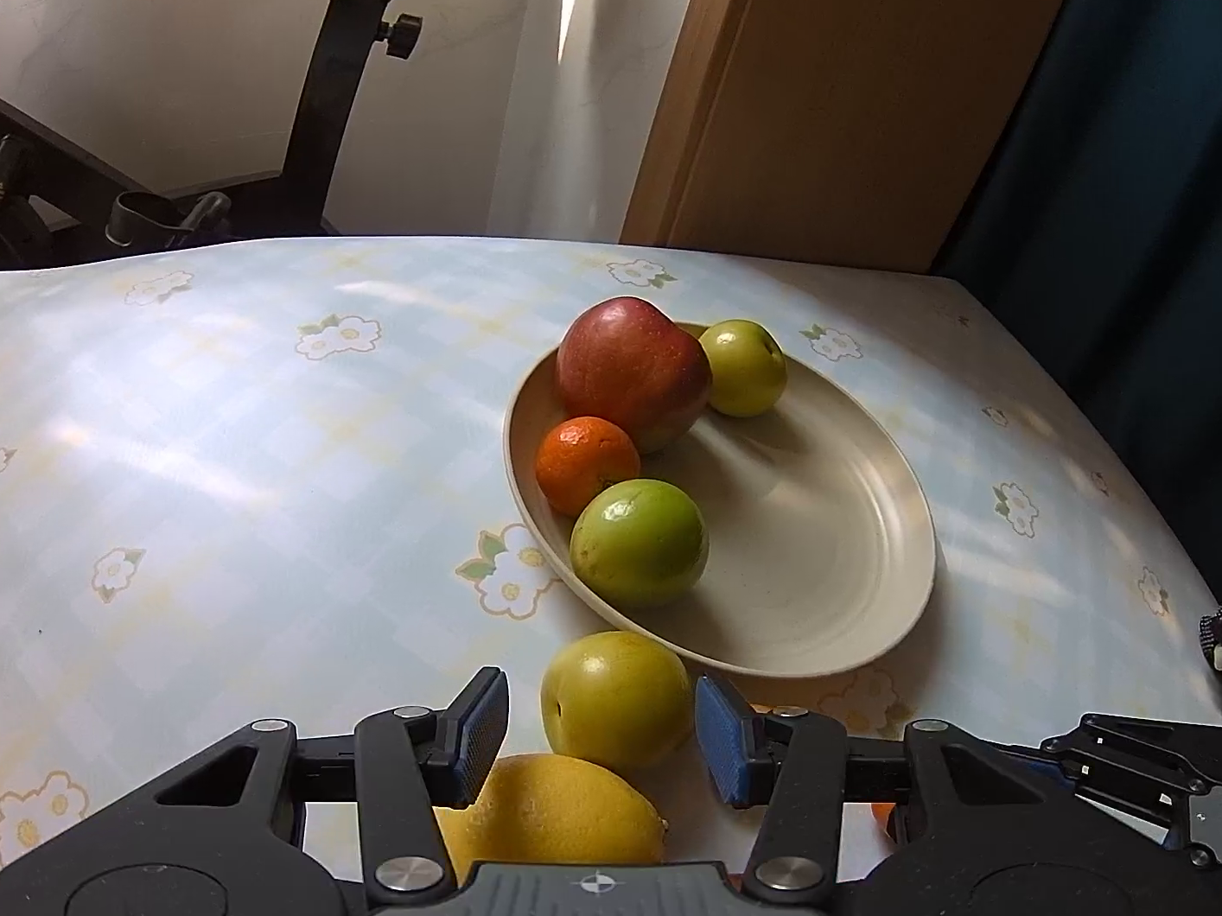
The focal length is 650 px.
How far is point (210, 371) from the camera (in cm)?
27.0
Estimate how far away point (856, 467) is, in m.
0.312
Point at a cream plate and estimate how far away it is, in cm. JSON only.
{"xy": [815, 509], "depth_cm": 29.4}
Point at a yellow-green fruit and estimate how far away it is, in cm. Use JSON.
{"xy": [613, 696], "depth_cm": 17.3}
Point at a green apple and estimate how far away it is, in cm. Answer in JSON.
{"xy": [747, 360], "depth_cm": 29.2}
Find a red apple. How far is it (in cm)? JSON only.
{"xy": [633, 368], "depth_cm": 24.9}
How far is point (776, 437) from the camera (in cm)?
31.7
